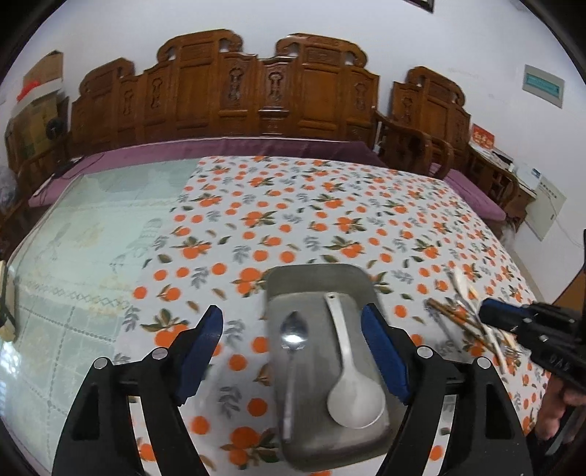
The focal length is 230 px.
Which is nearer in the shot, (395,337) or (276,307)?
(395,337)

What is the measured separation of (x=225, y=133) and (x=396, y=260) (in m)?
1.130

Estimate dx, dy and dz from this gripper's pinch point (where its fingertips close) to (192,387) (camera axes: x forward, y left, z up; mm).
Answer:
(-60, 39, -20)

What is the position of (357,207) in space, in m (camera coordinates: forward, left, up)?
(0.456, -0.137, 0.087)

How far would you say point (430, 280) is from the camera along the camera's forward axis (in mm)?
328

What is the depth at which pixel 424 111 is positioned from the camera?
1.078 metres

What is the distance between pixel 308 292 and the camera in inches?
11.31

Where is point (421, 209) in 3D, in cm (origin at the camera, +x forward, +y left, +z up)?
(49.6, -32.3, 9.9)

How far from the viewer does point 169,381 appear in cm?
6.2

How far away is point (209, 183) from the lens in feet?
1.560

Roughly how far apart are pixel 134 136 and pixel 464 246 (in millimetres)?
1646

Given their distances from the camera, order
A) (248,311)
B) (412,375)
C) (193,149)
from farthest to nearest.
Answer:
(193,149)
(248,311)
(412,375)

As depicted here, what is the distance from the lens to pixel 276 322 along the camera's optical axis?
25.4 centimetres

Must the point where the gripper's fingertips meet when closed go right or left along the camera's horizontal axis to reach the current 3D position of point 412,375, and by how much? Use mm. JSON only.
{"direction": "right", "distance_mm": 44}

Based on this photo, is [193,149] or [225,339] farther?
[193,149]

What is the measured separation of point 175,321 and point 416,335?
31.1 cm

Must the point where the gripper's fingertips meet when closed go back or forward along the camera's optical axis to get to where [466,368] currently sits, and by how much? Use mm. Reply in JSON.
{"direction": "back", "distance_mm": 70}

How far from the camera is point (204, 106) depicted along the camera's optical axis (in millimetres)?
998

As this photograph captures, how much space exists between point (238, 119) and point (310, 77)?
0.469m

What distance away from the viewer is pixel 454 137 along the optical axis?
115.1 centimetres

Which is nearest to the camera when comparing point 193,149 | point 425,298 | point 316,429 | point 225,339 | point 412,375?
point 412,375

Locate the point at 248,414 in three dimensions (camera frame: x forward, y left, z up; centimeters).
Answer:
(17.6, 4.4, -16.3)

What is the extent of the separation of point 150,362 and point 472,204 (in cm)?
122.1

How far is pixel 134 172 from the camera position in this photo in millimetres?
515

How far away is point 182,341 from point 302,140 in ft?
3.881

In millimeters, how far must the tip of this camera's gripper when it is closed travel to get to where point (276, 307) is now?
145

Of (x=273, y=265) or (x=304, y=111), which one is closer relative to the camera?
(x=273, y=265)
